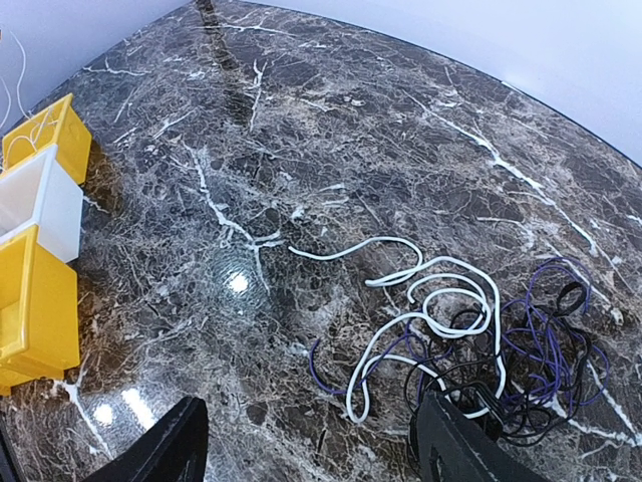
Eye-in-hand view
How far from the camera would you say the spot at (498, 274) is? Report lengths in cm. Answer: 24.8 centimetres
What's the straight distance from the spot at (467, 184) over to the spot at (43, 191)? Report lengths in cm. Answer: 40.8 centimetres
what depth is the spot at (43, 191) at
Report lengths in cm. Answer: 26.2 centimetres
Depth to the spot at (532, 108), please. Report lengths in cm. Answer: 34.2 centimetres
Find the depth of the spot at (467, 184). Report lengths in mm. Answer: 296 millimetres
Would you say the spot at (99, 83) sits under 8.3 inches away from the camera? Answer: no
